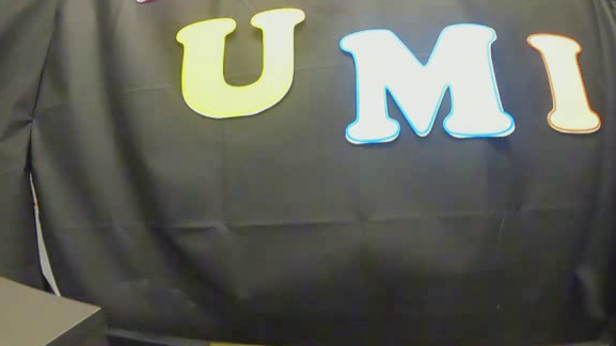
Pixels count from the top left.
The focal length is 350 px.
distance the point at [447, 285] and the wall at [334, 221]
Use millimeters.
299

From this vantage point, how far off is the wall at [334, 221] in millimeters?
737

Is the point at [158, 8] more distant from the camera than 1100 millimetres? (Y/N)
N.

